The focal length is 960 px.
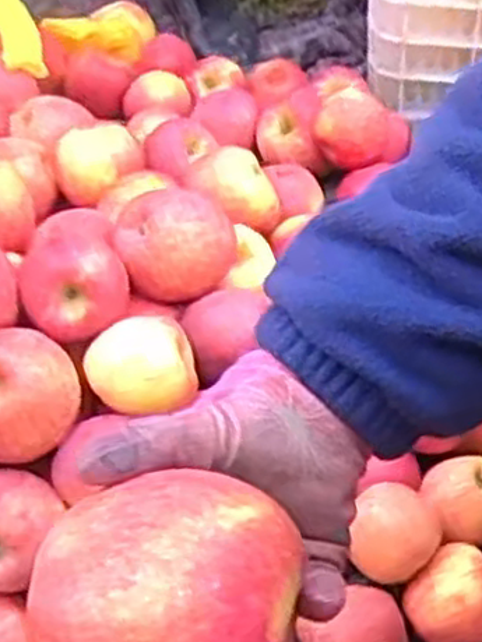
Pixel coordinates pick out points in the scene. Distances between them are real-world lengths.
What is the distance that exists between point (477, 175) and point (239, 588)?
0.555 ft

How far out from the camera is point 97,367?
2.262 feet

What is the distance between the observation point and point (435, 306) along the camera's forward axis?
34.1cm

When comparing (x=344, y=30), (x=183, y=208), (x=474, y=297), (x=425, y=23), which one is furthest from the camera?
(x=344, y=30)

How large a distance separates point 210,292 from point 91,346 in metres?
0.11

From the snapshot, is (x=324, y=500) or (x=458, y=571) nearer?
(x=324, y=500)

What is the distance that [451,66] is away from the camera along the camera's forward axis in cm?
103.9

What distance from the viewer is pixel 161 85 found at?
1.05 m

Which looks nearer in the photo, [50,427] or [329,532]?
[329,532]

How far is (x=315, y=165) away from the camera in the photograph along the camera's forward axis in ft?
3.33

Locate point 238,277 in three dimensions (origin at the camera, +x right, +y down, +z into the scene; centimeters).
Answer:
(-0.1, -3.5, 80.7)

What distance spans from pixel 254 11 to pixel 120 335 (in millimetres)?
705

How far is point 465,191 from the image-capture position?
0.34 m

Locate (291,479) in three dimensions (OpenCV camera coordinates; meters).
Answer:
(0.019, 0.058, 0.348)

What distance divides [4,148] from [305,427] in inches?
23.67

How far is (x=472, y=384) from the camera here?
1.149 feet

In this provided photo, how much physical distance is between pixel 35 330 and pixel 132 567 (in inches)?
17.27

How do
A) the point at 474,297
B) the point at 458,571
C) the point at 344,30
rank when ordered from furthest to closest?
1. the point at 344,30
2. the point at 458,571
3. the point at 474,297

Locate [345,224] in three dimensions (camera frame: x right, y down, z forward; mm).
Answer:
(40, -37, 367)

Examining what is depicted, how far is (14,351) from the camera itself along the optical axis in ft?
2.20

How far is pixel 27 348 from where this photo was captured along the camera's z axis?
676 millimetres

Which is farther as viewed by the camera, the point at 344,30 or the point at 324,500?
the point at 344,30

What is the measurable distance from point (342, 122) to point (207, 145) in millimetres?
128
